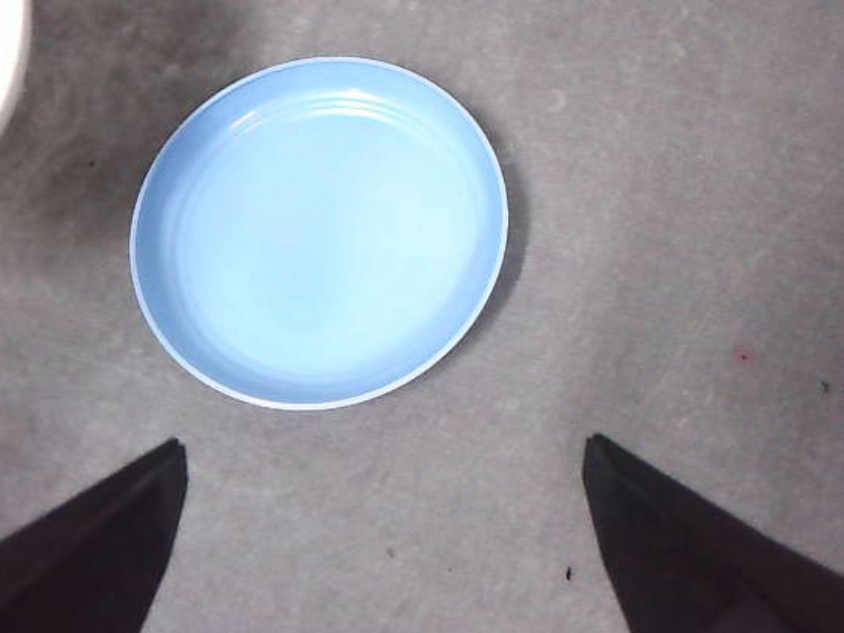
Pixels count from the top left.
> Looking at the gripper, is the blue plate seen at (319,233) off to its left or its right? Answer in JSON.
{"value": "left"}
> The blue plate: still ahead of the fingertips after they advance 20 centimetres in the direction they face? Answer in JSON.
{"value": true}
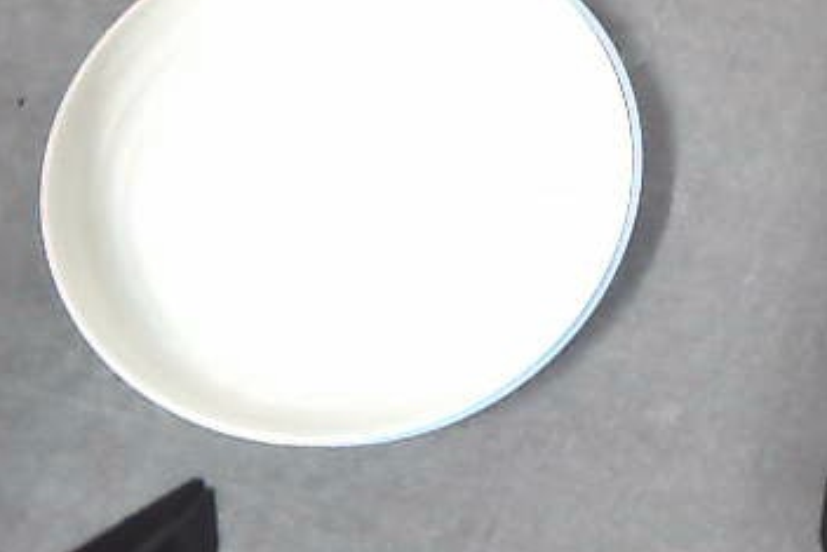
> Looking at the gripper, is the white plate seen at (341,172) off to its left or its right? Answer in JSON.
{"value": "left"}
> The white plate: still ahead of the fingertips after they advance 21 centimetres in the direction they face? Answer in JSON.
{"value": true}
